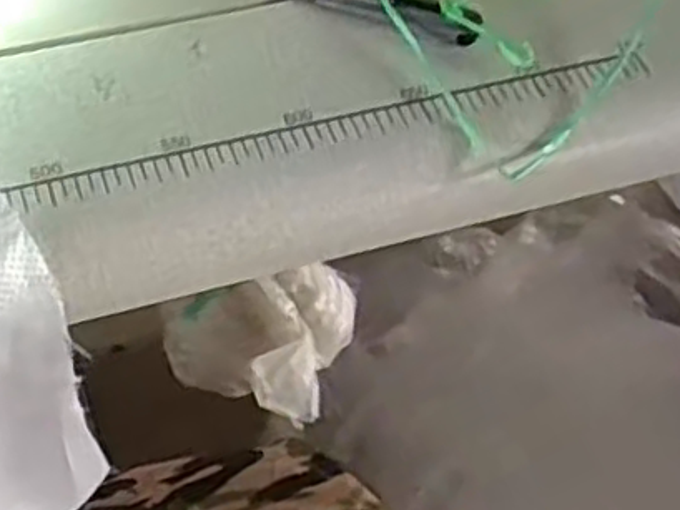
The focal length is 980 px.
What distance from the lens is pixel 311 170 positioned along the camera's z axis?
0.368 metres

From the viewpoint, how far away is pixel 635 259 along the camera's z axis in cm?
81.7

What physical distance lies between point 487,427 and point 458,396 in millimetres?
32

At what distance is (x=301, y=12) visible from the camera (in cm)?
40.6

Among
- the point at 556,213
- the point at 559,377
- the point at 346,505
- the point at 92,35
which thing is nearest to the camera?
the point at 92,35

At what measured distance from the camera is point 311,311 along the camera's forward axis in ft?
1.780

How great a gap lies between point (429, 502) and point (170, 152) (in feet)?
1.519

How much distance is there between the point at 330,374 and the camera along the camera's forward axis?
0.907 metres

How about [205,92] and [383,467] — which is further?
[383,467]

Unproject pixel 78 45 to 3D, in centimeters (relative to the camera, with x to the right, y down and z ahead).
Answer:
(-10.5, -8.4, 38.1)

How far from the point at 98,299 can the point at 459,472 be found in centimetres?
46.6

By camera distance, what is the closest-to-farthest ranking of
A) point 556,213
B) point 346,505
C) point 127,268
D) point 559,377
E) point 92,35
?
1. point 127,268
2. point 92,35
3. point 346,505
4. point 559,377
5. point 556,213

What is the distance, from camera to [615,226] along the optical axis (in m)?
0.803

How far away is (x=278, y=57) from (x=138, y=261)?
10.4 cm

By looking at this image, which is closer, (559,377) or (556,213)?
(559,377)

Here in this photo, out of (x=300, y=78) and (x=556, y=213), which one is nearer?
(x=300, y=78)

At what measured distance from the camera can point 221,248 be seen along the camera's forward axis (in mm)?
362

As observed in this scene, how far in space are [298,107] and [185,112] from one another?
4.4 centimetres

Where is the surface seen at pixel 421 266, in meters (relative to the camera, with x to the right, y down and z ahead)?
(0.069, 0.010, 0.862)

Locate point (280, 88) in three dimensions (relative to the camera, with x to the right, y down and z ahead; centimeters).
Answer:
(-2.4, -6.6, 38.5)

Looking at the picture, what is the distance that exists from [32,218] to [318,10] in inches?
5.99

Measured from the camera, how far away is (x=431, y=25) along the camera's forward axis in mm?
404

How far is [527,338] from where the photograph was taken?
0.745m
